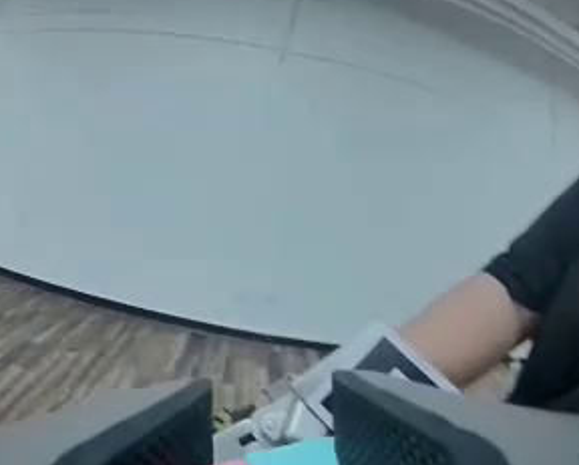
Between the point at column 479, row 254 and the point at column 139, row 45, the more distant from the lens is the point at column 479, row 254.
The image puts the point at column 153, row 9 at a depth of 2.0 metres.
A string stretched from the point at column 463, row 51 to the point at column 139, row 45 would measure 2.8 metres.
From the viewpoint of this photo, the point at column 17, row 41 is 1.9 metres away.
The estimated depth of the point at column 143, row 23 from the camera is 2.0 metres.
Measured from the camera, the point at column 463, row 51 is 2.3 metres away.
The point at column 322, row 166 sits 2.4 metres from the camera.
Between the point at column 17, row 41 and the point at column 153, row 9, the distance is 1.4 metres.
